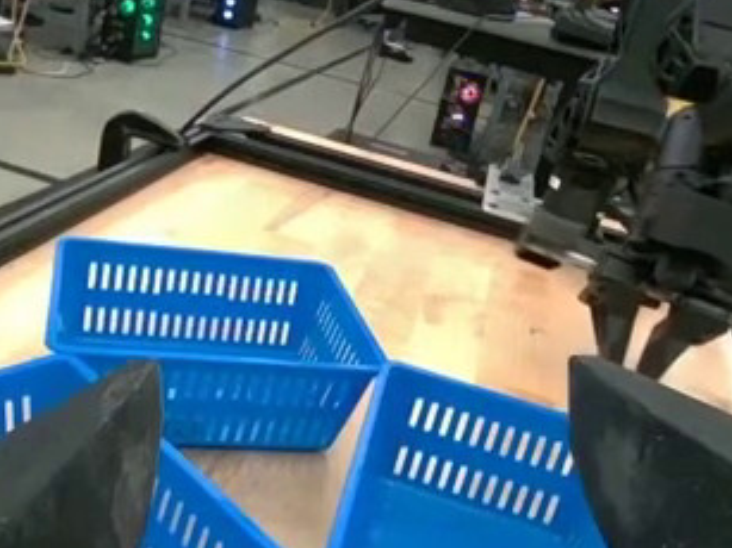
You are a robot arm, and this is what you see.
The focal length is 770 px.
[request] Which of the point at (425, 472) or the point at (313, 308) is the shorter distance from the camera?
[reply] point at (425, 472)
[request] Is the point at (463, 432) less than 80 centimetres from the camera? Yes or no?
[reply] yes
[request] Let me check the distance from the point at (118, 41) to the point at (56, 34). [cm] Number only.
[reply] 41.4
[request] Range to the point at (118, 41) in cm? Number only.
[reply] 443.7
